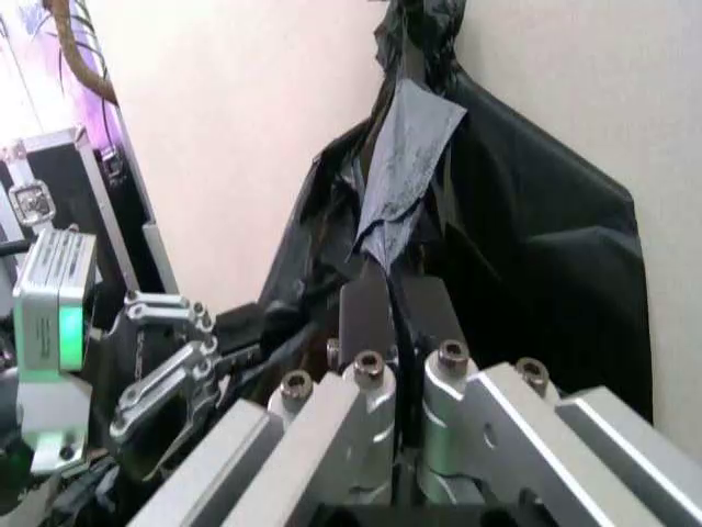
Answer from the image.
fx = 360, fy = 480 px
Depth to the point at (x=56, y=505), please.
Roughly 26.8 inches.
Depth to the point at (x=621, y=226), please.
Roughly 10.8 inches.
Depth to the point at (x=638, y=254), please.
Roughly 10.8 inches.
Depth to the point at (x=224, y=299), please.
Roughly 25.8 inches.
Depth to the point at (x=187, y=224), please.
Roughly 25.7 inches.
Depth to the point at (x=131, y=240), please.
Roughly 44.2 inches.
